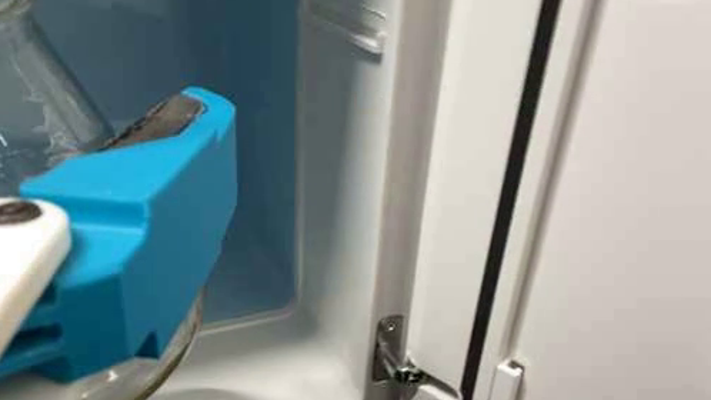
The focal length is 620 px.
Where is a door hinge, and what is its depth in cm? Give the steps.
Location: (390, 367)
Opposite edges: (378, 321), (403, 385)
Size in the image = sqrt((403 - 378)**2 + (385 - 321)**2) = 69 px
Actual size ~ 2.8 cm
Depth = focal length * actual size / size in the image = 620 * 2.8 / 69 = 25.2 cm
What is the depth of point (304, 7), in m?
0.250
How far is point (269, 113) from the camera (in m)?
0.320
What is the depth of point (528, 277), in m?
0.210
